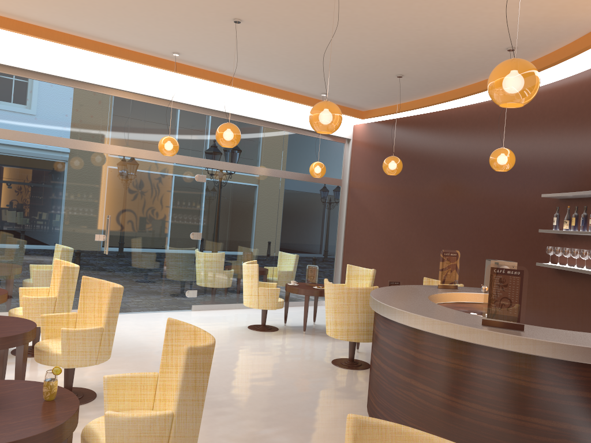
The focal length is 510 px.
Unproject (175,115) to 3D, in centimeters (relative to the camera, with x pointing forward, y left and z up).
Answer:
(851, 199, 177)

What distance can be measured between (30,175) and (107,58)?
2.04 m

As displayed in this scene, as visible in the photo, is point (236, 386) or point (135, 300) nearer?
point (236, 386)

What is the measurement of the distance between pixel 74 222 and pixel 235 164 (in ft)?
9.53

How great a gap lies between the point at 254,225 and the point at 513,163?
484 cm

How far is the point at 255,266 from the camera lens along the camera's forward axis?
24.7 ft

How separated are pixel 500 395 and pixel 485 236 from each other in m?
4.94

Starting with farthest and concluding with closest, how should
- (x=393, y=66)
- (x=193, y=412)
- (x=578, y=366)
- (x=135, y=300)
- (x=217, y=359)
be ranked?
(x=135, y=300) → (x=393, y=66) → (x=217, y=359) → (x=578, y=366) → (x=193, y=412)

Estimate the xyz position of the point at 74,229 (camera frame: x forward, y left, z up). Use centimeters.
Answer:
(766, 330, -13)

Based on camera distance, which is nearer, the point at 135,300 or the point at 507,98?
the point at 507,98

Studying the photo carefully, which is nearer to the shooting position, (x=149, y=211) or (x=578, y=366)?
(x=578, y=366)

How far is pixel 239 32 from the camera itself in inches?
252

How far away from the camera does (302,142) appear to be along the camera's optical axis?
10.1 m

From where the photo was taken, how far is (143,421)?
2524 mm

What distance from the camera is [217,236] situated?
357 inches

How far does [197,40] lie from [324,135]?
4.05 m

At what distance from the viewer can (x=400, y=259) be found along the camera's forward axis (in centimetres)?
943

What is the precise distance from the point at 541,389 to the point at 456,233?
545 centimetres

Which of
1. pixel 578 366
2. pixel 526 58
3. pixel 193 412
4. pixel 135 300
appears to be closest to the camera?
pixel 193 412

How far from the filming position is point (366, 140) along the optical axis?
10.4 m

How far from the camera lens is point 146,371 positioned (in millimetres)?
5343

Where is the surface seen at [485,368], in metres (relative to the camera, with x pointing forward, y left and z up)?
(3.27, -1.21, -0.94)

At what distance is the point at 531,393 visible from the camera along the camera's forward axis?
312 cm
